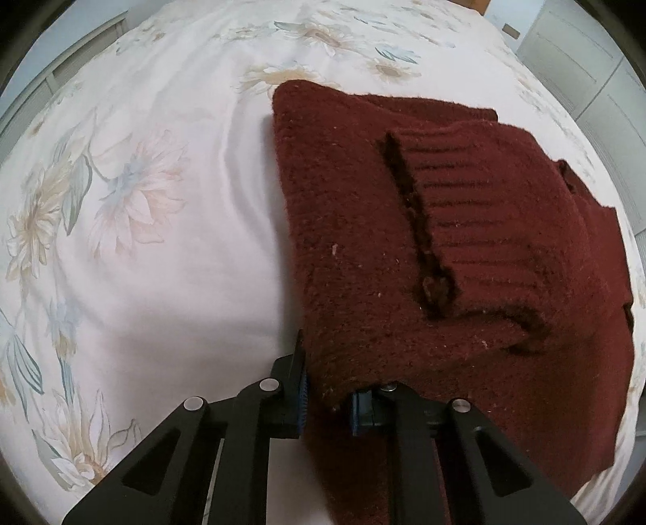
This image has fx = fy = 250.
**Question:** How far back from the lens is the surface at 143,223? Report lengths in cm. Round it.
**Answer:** 10 centimetres

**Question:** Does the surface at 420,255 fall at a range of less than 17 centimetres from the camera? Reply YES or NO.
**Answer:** YES

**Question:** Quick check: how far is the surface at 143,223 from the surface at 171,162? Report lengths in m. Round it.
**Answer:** 0.04 metres

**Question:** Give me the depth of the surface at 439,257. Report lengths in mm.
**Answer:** 102 millimetres

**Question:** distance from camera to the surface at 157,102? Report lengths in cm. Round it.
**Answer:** 13 centimetres

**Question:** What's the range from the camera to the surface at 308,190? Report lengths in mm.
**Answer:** 102 millimetres

